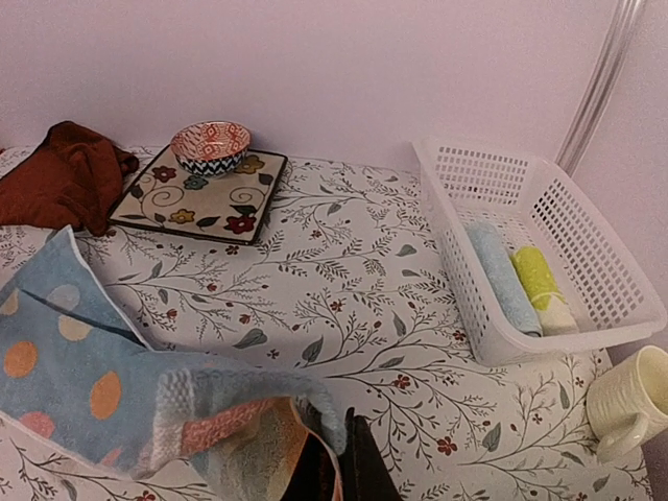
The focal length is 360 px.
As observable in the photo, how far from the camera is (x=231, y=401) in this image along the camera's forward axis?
5.28 inches

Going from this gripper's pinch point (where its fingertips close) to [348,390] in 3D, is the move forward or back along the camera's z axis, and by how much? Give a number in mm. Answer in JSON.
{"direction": "forward", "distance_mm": 211}

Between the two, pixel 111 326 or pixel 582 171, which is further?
pixel 582 171

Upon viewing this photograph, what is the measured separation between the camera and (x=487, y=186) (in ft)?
1.712

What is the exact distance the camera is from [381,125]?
537mm

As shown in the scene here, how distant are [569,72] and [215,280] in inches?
23.85

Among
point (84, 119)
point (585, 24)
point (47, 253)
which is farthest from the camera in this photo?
point (84, 119)

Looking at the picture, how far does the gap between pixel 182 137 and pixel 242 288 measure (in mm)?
267

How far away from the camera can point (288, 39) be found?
44.6 centimetres

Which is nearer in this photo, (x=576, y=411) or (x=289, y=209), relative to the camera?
(x=576, y=411)

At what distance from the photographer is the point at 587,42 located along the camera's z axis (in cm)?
40.3

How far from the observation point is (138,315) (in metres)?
0.325

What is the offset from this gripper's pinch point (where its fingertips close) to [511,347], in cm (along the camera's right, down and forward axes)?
(13.5, 2.4, 15.3)

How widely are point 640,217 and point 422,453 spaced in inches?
17.26

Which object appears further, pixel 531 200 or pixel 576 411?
pixel 531 200

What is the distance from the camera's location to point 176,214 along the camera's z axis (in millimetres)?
427

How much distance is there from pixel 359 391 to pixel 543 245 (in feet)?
1.228

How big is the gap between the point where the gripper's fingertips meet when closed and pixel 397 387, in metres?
0.238

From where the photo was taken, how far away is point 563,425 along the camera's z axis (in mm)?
288

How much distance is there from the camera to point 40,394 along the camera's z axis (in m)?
0.225

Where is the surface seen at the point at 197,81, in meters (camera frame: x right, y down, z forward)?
(-0.215, -0.259, 0.485)

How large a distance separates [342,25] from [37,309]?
1.707ft

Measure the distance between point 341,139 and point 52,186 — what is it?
0.486 metres

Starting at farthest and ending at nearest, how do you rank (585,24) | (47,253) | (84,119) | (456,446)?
(84,119) → (585,24) → (47,253) → (456,446)

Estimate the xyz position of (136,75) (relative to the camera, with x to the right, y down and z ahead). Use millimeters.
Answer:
(-325, -280, 469)

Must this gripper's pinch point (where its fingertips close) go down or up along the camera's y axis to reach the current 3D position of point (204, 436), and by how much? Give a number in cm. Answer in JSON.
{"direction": "down", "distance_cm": 3.4}

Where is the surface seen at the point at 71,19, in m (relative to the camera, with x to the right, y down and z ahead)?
(-0.435, -0.376, 0.386)
